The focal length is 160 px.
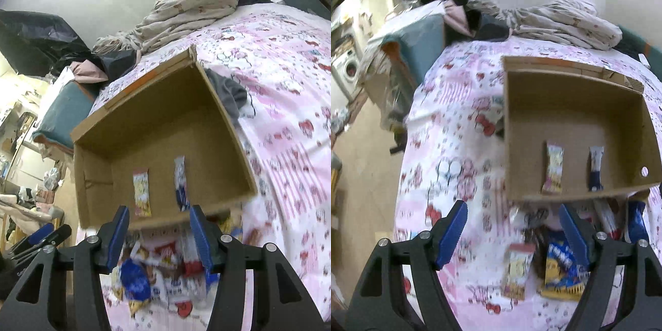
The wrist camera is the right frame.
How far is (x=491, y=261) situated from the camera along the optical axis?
21.0 cm

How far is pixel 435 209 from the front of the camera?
0.828ft

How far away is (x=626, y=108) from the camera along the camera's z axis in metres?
0.238

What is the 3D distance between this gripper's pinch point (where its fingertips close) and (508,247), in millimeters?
130

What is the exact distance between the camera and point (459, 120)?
33.8 centimetres

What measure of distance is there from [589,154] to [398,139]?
2.431ft

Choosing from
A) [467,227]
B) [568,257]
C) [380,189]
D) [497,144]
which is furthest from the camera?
[380,189]

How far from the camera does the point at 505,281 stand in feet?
0.626

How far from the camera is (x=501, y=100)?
14.33 inches

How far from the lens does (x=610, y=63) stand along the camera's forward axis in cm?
51.5

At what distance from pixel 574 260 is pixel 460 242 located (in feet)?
0.544

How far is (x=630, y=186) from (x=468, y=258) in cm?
34.7

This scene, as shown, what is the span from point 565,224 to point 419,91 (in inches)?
18.83

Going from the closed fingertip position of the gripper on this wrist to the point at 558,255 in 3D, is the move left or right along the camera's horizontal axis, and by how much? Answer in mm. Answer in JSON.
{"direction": "right", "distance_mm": 63}

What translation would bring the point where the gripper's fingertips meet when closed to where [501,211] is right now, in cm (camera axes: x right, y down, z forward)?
(-0.7, 4.2, 11.8)

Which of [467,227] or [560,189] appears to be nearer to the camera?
[467,227]

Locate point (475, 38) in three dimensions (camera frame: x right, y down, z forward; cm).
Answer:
(-12.9, -64.8, 60.6)

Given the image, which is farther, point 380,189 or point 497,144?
point 380,189

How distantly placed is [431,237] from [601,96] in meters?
0.328

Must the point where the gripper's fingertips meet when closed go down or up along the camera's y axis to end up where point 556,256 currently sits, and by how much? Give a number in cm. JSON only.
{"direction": "down", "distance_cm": 8.7}

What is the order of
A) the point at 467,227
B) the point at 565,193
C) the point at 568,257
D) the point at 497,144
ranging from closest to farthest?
1. the point at 568,257
2. the point at 467,227
3. the point at 565,193
4. the point at 497,144

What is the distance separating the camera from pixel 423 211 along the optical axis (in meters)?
0.256

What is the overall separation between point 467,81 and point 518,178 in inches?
13.26

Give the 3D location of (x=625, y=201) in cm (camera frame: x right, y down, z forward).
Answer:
(26.4, 7.6, 23.7)

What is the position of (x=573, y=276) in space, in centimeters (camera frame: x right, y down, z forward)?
(9.7, 14.8, 14.9)

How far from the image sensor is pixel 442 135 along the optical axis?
1.087ft

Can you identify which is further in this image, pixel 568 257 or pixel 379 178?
pixel 379 178
